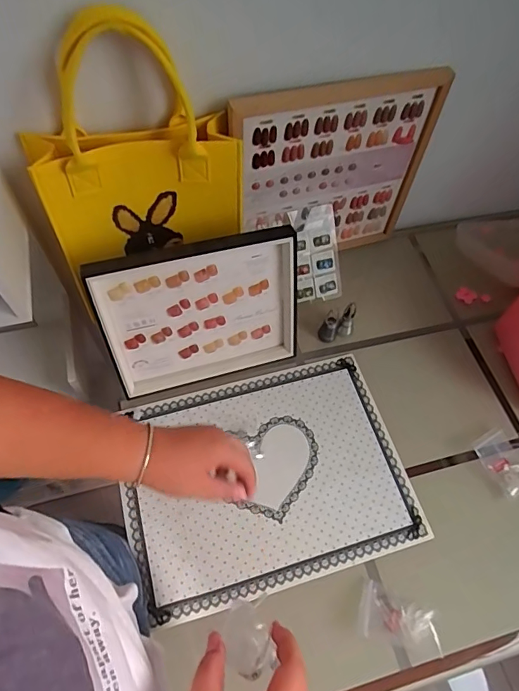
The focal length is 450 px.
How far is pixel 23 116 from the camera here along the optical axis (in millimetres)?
526

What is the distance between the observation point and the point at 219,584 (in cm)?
57.9

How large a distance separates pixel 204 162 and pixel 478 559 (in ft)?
2.053

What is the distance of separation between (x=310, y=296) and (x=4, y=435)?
0.535 metres

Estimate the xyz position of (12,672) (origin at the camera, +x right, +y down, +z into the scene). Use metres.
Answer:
(-0.117, 0.155, 0.217)

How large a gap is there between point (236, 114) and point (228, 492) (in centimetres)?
44.9

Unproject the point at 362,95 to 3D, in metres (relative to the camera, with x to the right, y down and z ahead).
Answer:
(0.136, -0.330, 0.599)

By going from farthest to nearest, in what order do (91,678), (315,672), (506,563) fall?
(506,563) > (315,672) > (91,678)

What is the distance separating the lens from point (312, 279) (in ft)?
2.577

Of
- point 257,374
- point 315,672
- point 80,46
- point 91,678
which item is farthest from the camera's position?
point 257,374

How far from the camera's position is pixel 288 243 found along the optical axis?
60.2 cm

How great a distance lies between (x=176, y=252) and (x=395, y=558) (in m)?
0.490

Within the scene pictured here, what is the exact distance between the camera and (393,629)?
1.820 feet

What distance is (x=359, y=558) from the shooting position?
23.71 inches

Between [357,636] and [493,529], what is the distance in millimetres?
236

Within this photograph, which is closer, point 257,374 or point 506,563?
point 506,563

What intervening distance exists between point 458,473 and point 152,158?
0.604 m

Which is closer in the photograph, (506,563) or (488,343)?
(506,563)

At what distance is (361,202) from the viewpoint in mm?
773

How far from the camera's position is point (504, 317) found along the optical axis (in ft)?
2.465

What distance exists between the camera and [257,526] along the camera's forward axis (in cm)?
61.5

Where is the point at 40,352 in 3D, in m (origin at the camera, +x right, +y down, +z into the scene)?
(-0.424, 0.014, 0.881)

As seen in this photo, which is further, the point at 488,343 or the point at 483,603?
the point at 488,343
